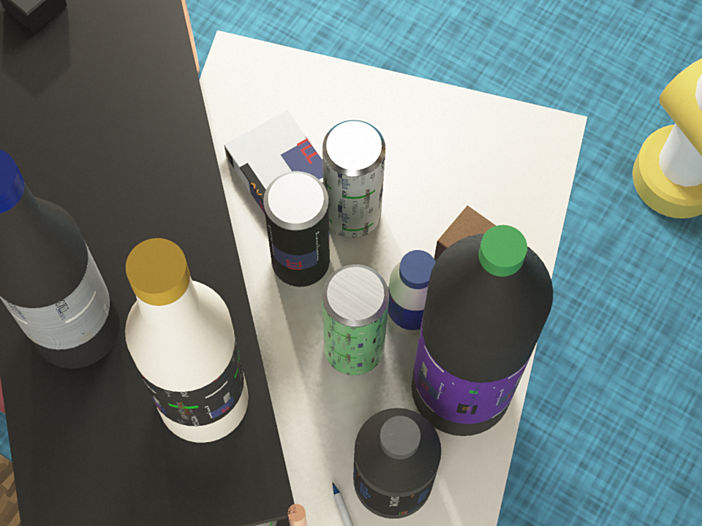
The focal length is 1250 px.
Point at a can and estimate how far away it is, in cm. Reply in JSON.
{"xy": [297, 228], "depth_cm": 101.1}
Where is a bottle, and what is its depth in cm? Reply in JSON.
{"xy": [409, 291], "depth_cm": 103.6}
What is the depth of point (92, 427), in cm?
82.7
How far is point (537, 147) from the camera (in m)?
1.189
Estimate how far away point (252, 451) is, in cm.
82.2
